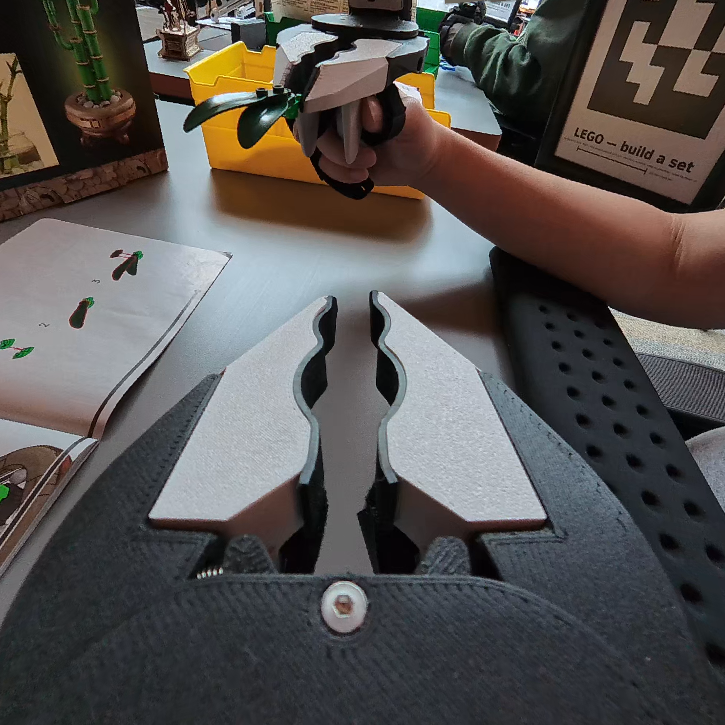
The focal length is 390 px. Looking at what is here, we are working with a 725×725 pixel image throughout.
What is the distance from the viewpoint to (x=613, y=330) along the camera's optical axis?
315 mm

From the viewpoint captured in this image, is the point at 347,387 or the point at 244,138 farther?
the point at 347,387

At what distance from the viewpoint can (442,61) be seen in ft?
3.413

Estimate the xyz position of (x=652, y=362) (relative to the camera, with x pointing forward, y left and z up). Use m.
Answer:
(0.473, -0.342, 0.003)

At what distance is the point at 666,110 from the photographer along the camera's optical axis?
44.1 centimetres

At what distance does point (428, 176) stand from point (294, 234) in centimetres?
14.2

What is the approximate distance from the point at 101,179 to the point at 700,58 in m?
0.639

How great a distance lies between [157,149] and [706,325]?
559 millimetres

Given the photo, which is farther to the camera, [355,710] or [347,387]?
[347,387]

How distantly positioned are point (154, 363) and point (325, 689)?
9.81 inches

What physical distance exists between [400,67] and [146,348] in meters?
0.234

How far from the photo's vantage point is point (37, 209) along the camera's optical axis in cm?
34.8

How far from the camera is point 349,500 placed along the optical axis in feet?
0.699

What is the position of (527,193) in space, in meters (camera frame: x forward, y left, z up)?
(0.314, -0.134, 0.140)

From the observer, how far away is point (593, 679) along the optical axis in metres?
0.047

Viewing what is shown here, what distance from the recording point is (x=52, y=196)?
1.155 ft

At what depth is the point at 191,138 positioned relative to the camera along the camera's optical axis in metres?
0.516

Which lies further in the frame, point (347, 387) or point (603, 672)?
point (347, 387)

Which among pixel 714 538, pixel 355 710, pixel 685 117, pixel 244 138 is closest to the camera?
pixel 355 710

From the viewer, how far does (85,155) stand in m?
0.357

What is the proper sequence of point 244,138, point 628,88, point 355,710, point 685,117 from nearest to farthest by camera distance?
point 355,710, point 244,138, point 685,117, point 628,88

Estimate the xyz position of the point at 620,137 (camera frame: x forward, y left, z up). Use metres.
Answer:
(0.492, -0.333, 0.293)

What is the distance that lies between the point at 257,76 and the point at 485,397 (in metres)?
0.652
